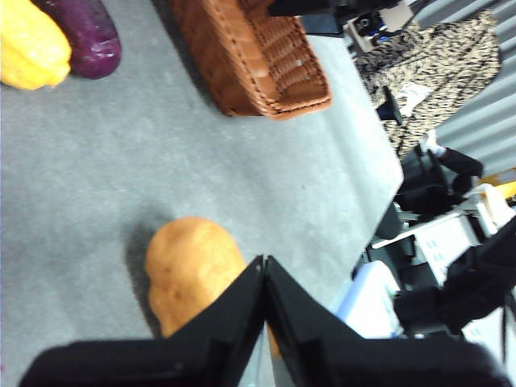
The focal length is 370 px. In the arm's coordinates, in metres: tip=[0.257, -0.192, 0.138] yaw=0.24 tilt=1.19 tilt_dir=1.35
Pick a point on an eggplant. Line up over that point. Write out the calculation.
Eggplant: at (85, 22)
Spot straight below the gripper: (94, 334)
Offset right in the image ~ -0.075 m
Offset up in the image ~ 0.164 m
Image right, in the arm's axes = (cos(yaw), sin(yaw)) = (cos(0.24), sin(0.24)) = (0.971, 0.238)
Image up, in the arm's axes = (-sin(yaw), cos(yaw)) = (-0.238, 0.971)
Move = offset right * image right + offset up * image up = -0.075 * (0.971, 0.238) + 0.164 * (-0.238, 0.971) = (-0.112, 0.141) m
New position = tip + move = (0.257, -0.192) + (-0.112, 0.141) = (0.145, -0.051) m
Length of the move = sqrt((-0.112)**2 + 0.141**2) = 0.180 m
Already lined up (within 0.02 m)? 0.180 >= 0.02, so no
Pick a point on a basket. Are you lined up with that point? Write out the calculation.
Basket: at (250, 43)
Spot straight below the gripper: (94, 334)
Offset right in the image ~ 0.090 m
Offset up in the image ~ 0.361 m
Image right, in the arm's axes = (cos(yaw), sin(yaw)) = (cos(0.24), sin(0.24)) = (0.971, 0.238)
Image up, in the arm's axes = (-sin(yaw), cos(yaw)) = (-0.238, 0.971)
Move = offset right * image right + offset up * image up = 0.090 * (0.971, 0.238) + 0.361 * (-0.238, 0.971) = (0.001, 0.372) m
New position = tip + move = (0.257, -0.192) + (0.001, 0.372) = (0.258, 0.180) m
Length of the move = sqrt(0.001**2 + 0.372**2) = 0.372 m
Lined up (within 0.02 m)? 0.372 >= 0.02, so no
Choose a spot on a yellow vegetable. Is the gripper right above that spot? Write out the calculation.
Yellow vegetable: at (194, 261)
Spot straight below the gripper: (94, 334)
Offset right in the image ~ 0.024 m
Offset up in the image ~ 0.035 m
Image right, in the arm's axes = (cos(yaw), sin(yaw)) = (cos(0.24), sin(0.24)) = (0.971, 0.238)
Image up, in the arm's axes = (-sin(yaw), cos(yaw)) = (-0.238, 0.971)
Move = offset right * image right + offset up * image up = 0.024 * (0.971, 0.238) + 0.035 * (-0.238, 0.971) = (0.015, 0.040) m
New position = tip + move = (0.257, -0.192) + (0.015, 0.040) = (0.272, -0.152) m
Length of the move = sqrt(0.015**2 + 0.040**2) = 0.043 m
Lined up (within 0.02 m)? 0.043 >= 0.02, so no
